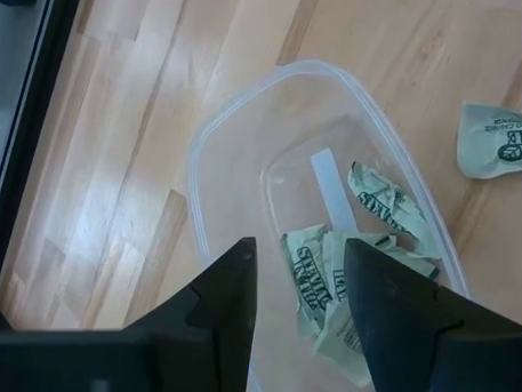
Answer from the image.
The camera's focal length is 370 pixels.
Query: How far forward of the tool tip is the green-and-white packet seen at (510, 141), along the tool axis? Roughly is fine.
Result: 0.04 m.
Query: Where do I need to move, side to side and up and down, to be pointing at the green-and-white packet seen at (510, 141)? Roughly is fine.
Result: 0.08 m right, 0.03 m up.
